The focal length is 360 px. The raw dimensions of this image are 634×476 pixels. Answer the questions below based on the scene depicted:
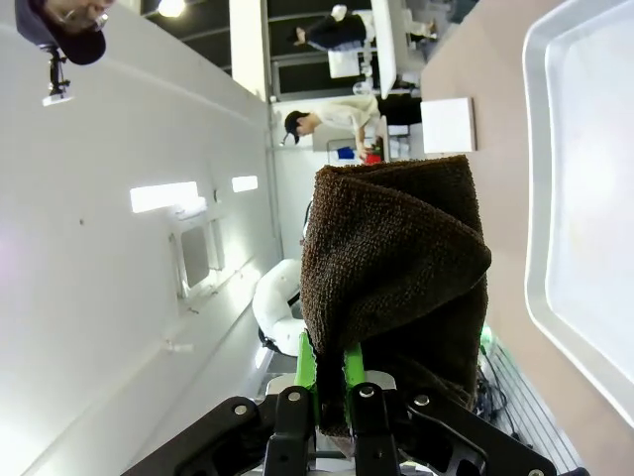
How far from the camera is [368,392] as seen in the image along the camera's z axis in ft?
0.352

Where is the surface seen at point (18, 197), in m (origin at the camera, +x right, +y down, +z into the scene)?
(-1.523, -0.243, 1.382)

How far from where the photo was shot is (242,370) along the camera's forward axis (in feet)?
13.553

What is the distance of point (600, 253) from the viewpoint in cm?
28.4

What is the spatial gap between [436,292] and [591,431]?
1.115 ft

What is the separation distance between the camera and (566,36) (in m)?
0.276

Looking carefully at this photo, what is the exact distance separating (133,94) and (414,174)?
2.859 m

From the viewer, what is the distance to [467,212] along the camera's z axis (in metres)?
0.140

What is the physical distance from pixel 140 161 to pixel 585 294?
280.5 cm

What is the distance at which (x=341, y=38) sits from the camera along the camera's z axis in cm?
371.1

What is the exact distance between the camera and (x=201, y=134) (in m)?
3.494

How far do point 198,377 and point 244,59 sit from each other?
477.9 centimetres

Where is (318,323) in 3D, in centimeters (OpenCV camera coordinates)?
(0.1, 2.9, 13.2)

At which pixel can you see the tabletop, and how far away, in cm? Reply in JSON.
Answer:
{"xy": [496, 149], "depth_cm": 55.0}

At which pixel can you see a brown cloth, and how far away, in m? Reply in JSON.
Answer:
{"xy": [396, 268], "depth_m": 0.130}

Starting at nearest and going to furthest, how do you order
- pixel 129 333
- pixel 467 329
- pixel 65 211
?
pixel 467 329
pixel 65 211
pixel 129 333

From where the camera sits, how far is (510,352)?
525 mm

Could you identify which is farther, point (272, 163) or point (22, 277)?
point (272, 163)

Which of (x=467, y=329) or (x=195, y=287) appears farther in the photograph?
(x=195, y=287)

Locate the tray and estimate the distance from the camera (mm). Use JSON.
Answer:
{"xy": [540, 149], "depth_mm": 368}
